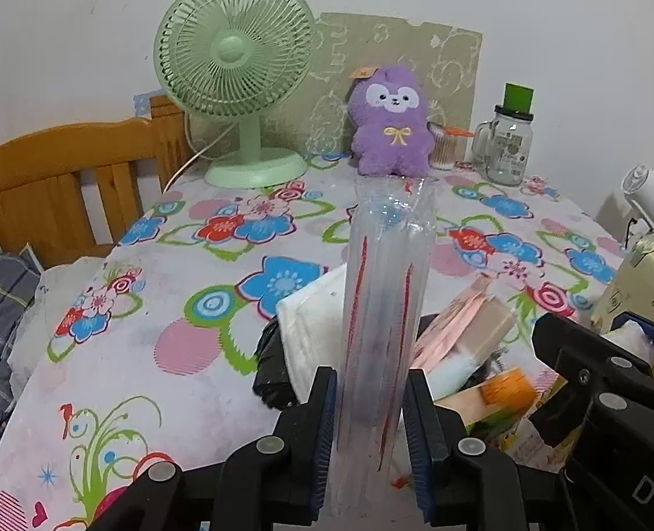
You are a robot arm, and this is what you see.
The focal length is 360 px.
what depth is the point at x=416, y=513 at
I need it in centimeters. Roughly 15.2 cm.
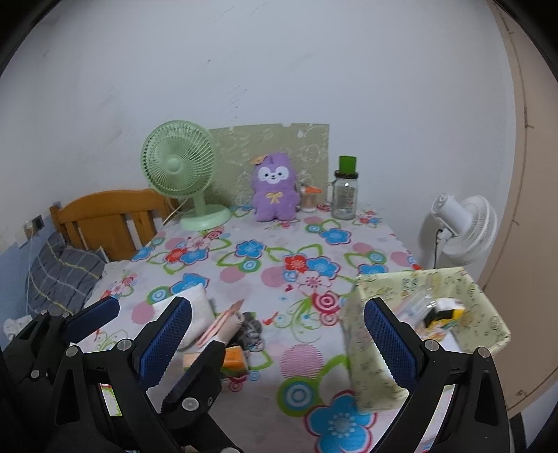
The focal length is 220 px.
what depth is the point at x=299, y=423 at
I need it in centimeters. Roughly 17.6 cm.
